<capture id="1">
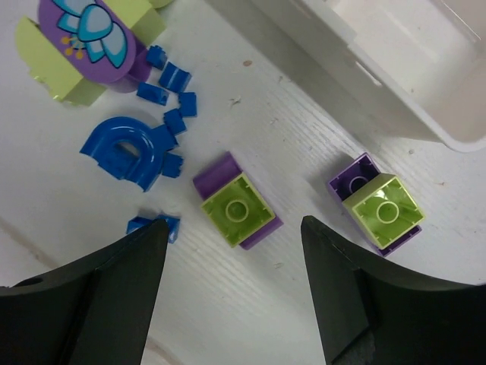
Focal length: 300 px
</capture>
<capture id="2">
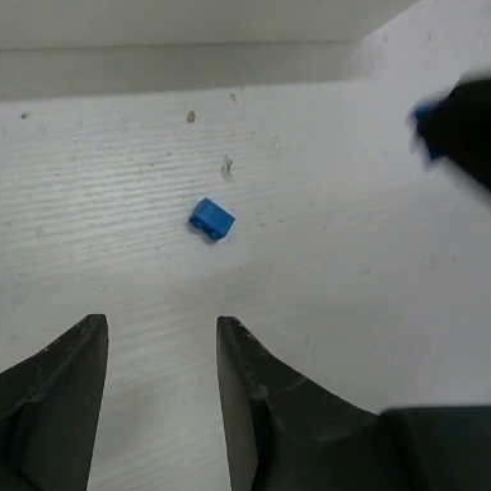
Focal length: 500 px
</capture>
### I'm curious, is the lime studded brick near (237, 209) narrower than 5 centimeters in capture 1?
Yes.

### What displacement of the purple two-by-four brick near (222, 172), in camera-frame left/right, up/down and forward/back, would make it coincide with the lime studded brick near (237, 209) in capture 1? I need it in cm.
Right 1.0 centimeters, then down 2.2 centimeters, then back 1.6 centimeters.

